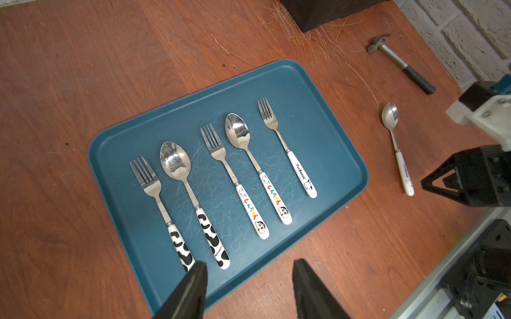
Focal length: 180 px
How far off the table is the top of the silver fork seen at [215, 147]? It reaches 1.7 cm.
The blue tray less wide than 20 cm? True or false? False
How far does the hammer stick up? It's 1.7 cm tall.
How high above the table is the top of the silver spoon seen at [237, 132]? It reaches 2.6 cm.
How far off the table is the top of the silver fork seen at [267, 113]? Its top is 1.6 cm up.
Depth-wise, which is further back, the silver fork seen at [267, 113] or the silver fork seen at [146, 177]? Probably the silver fork seen at [267, 113].
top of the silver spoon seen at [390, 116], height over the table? It reaches 1.6 cm.
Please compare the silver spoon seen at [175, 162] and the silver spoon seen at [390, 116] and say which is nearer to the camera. Closer: the silver spoon seen at [175, 162]
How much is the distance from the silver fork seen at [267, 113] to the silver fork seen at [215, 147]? 10.5 cm or so.
